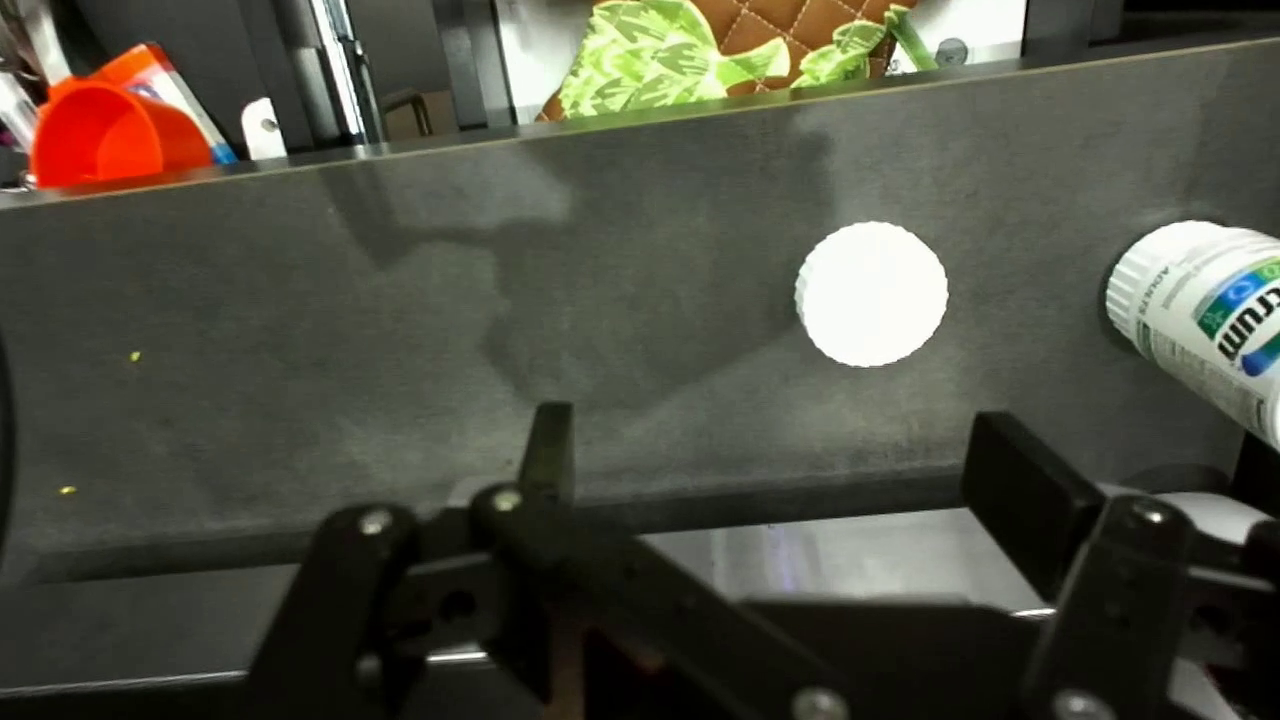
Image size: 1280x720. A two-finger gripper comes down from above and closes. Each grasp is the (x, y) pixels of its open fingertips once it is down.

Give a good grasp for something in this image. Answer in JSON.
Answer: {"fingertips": [[788, 352], [957, 233]]}

